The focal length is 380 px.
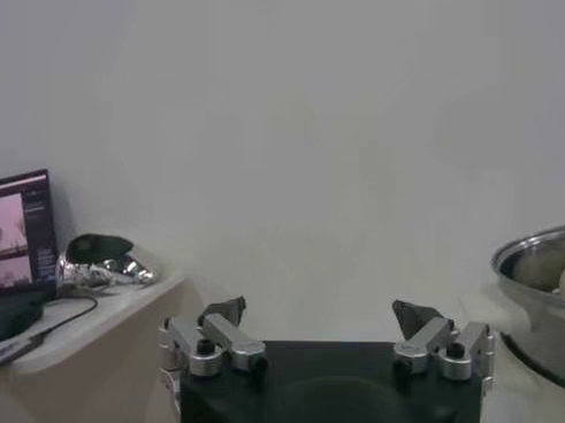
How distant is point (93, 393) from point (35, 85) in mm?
691

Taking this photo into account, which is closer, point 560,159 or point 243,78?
point 560,159

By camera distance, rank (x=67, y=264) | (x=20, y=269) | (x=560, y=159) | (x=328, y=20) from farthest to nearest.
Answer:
(x=20, y=269), (x=67, y=264), (x=328, y=20), (x=560, y=159)

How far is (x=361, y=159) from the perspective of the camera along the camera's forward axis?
2.266ft

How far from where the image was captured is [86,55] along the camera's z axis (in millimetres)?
810

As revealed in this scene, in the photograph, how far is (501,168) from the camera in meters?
0.63

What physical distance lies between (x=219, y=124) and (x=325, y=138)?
0.692 feet

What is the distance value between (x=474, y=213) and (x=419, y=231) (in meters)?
0.10

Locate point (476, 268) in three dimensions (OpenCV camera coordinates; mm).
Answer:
(351, 103, 660)

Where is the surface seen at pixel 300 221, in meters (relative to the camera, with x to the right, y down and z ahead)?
(0.037, 0.019, 0.728)

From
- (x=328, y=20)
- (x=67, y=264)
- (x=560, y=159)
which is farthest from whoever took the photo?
(x=67, y=264)

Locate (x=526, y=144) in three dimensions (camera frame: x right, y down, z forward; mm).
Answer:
(417, -115, 618)

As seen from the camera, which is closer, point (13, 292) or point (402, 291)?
point (402, 291)

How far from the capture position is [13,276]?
841 mm

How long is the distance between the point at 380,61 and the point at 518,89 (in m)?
0.24

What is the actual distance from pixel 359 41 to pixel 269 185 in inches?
12.18

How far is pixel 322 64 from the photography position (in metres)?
0.69

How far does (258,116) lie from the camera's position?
2.398ft

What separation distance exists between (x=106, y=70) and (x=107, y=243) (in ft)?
1.17

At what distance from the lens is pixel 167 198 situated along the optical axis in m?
0.79

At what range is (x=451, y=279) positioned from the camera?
26.46 inches

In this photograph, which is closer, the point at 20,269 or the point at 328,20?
the point at 328,20

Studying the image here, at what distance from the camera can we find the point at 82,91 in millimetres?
818
